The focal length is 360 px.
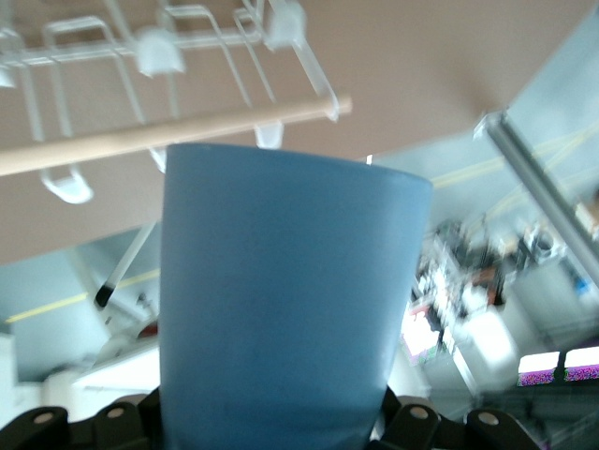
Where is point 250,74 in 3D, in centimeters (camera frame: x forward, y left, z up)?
(41.2, 5.9, 17.6)

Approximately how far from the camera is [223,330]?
83 mm

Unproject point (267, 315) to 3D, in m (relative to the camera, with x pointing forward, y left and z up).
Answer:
(0.081, 0.008, -0.019)

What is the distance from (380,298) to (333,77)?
438 millimetres

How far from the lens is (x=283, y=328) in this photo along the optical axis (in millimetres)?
82

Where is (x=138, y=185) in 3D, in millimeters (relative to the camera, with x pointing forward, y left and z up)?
(507, 231, 62)

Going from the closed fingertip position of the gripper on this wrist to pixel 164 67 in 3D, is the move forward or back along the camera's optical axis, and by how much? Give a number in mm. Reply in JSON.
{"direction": "forward", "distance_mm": 25}

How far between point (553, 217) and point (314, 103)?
0.652 meters

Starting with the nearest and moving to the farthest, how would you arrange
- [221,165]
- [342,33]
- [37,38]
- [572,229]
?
[221,165] < [37,38] < [342,33] < [572,229]

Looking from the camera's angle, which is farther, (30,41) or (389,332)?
(30,41)

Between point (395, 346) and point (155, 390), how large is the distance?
81 mm

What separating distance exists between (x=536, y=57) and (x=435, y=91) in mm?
198

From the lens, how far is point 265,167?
0.238ft

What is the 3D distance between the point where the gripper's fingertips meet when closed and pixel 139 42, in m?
0.167

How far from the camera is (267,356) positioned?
83mm

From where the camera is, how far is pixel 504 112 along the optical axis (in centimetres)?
73.4

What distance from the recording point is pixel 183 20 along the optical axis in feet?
1.082

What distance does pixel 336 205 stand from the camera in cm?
7.5

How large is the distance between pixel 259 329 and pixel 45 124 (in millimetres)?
407

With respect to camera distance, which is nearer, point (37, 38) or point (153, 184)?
point (37, 38)

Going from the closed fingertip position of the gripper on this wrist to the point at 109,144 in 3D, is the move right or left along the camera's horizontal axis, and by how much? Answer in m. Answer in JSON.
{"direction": "left", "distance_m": 0.097}

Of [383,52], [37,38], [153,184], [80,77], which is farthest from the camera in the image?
[153,184]

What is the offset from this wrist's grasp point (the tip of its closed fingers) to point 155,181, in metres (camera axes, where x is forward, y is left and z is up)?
(0.351, 0.198, 0.130)

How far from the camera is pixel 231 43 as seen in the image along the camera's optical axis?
0.366 m

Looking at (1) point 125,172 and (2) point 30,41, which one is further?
(1) point 125,172

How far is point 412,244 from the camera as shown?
9.0 cm

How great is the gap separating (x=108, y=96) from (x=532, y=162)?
0.742 metres
